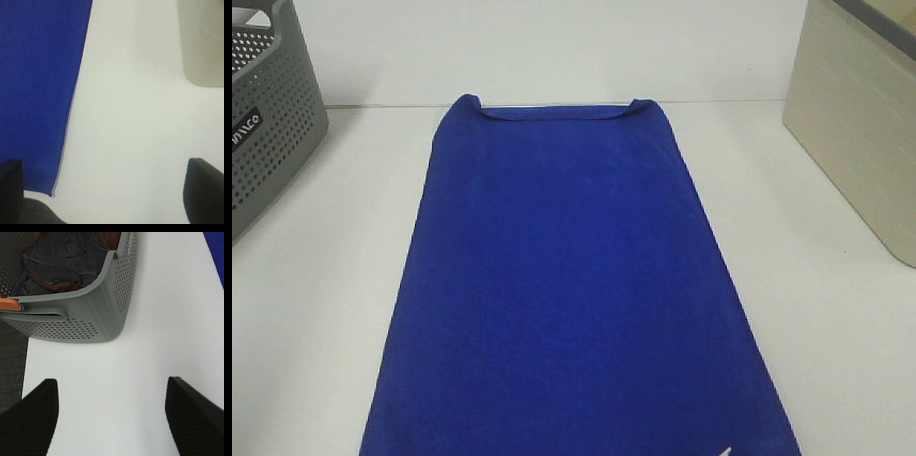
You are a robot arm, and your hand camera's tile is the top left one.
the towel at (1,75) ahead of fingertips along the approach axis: 38.4 centimeters
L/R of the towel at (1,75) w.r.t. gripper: left
